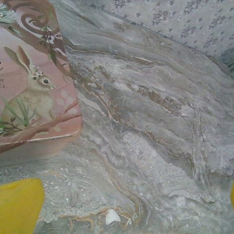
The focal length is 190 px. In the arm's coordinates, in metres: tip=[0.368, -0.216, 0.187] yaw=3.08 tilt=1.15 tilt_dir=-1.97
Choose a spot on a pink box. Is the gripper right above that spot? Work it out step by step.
Pink box: pixel (19, 83)
Spot straight below the gripper: (43, 216)
Error right in the picture ≈ -0.066 m
Error up in the picture ≈ 0.093 m
Picture right, in the arm's axes = (cos(yaw), sin(yaw)) = (cos(3.08), sin(3.08)) = (-0.998, 0.062)
Picture up, in the arm's axes = (-sin(yaw), cos(yaw)) = (-0.062, -0.998)
Move = error right × picture right + error up × picture up = -0.066 × (-0.998, 0.062) + 0.093 × (-0.062, -0.998) = (0.060, -0.097) m
Goal = tip + move = (0.368, -0.216) + (0.060, -0.097) = (0.428, -0.313) m
Length of the move = √(0.060² + (-0.097)²) = 0.114 m
Lined up (within 0.02 m)? 0.114 ≥ 0.02, so no
